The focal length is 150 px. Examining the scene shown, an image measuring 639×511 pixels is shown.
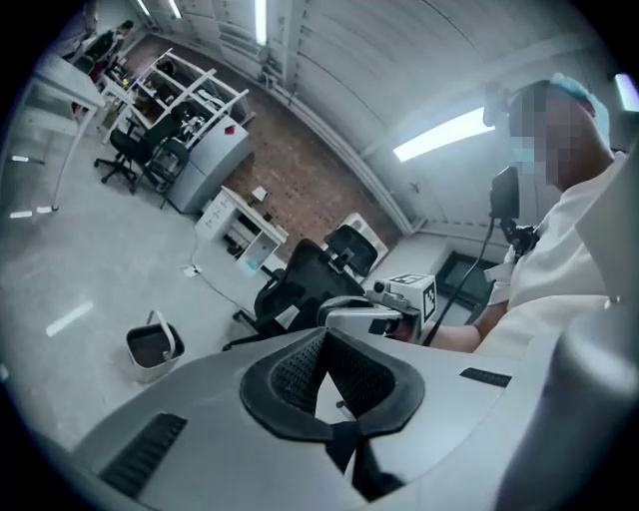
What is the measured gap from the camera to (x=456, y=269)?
2017mm

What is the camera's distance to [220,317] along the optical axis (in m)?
1.092

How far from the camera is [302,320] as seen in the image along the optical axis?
89.5 cm

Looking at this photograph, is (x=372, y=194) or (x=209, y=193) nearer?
(x=209, y=193)

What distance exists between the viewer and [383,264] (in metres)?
3.074

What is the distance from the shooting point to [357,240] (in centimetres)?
83.9

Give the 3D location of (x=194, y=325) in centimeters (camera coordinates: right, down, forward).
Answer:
(-91.3, 51.1, 83.0)

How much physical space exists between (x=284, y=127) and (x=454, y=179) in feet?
9.370

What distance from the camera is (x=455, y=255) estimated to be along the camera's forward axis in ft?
6.968

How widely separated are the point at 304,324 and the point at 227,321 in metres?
0.755

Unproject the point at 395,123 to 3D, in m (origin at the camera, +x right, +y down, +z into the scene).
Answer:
(0.949, -1.695, 1.460)

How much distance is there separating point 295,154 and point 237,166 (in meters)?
1.019

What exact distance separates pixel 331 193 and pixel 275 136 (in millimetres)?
1471

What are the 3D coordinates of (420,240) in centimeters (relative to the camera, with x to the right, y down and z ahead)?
(194.1, -28.8, 265.6)

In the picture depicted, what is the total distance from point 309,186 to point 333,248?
2.063 m

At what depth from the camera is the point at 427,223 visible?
103.05 inches

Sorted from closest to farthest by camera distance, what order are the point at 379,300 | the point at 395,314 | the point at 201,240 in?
the point at 395,314 → the point at 379,300 → the point at 201,240

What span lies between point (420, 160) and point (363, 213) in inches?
54.55

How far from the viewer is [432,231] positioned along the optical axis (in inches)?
94.98

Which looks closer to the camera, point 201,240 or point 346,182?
point 201,240

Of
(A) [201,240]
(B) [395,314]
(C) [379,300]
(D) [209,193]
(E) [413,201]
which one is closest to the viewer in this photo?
(B) [395,314]

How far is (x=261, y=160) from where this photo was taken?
7.424 ft

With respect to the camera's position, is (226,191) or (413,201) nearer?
(226,191)
